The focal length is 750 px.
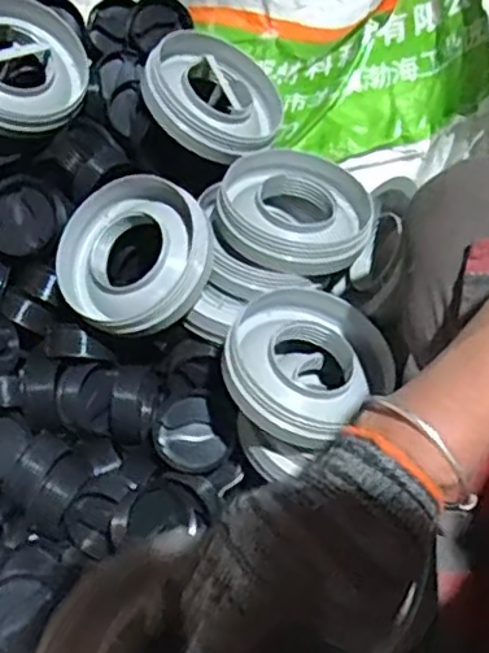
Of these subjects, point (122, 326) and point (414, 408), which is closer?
point (414, 408)

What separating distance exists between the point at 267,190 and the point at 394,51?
0.687 ft

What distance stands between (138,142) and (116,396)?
246 mm

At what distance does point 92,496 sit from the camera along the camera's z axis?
0.626 meters

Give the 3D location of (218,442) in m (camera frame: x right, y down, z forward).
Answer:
(-0.022, 0.099, 0.642)

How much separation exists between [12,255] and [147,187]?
0.459ft

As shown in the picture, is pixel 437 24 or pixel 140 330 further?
pixel 437 24

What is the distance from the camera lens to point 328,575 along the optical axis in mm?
301

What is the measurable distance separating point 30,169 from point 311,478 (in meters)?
0.504

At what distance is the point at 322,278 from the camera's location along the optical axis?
0.659 metres

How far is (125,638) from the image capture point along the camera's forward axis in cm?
36.1

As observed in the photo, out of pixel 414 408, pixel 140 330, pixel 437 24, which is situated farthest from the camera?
pixel 437 24

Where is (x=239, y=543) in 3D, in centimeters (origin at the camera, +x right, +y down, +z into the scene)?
(-0.2, 9.1, 31.5)

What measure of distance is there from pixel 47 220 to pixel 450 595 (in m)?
0.470

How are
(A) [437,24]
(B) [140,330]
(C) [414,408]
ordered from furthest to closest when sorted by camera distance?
(A) [437,24] → (B) [140,330] → (C) [414,408]

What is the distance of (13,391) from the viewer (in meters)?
0.644

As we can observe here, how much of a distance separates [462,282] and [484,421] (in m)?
0.168

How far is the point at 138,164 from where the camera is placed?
0.734 meters

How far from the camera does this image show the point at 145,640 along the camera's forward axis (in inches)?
14.27

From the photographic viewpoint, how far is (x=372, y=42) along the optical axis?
0.745 metres

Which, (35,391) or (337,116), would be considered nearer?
(35,391)

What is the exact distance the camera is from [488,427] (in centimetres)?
32.6

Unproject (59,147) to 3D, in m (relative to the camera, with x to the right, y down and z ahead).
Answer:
(-0.172, -0.166, 0.708)
